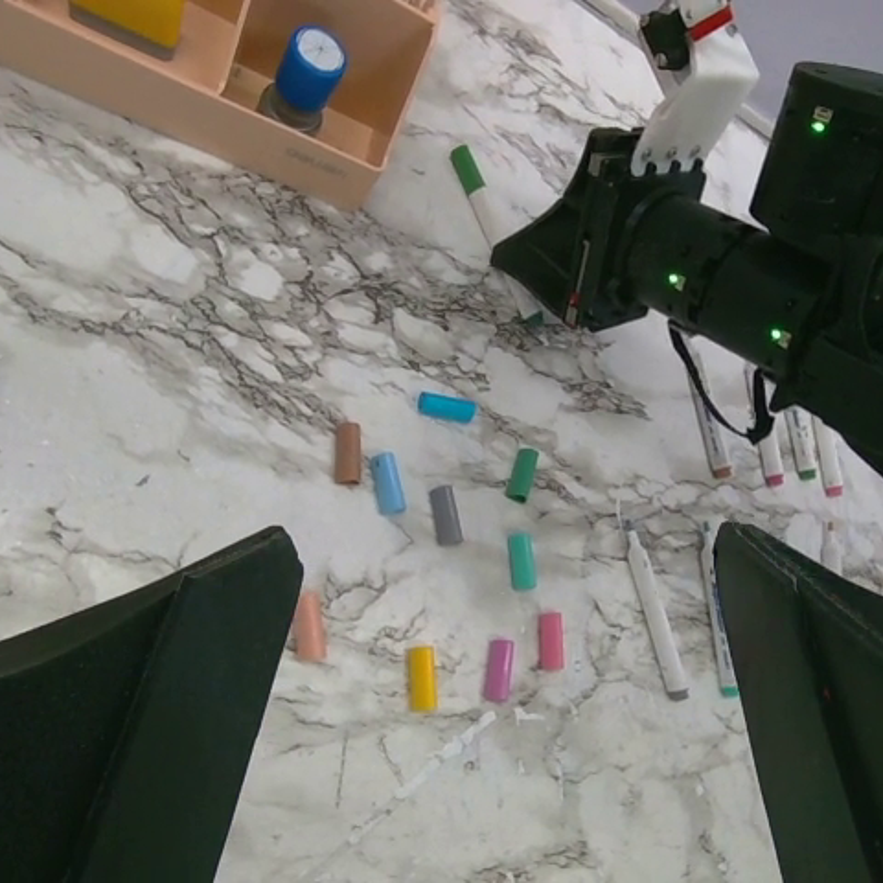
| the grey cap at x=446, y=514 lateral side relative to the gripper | left |
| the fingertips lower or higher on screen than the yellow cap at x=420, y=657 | higher |
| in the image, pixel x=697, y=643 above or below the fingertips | below |
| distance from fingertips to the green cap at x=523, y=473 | 265 millimetres |
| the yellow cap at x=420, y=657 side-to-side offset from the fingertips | left by 51 millimetres |
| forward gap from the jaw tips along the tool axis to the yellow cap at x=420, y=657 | 69 millimetres |
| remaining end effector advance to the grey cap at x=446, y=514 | 138 millimetres |
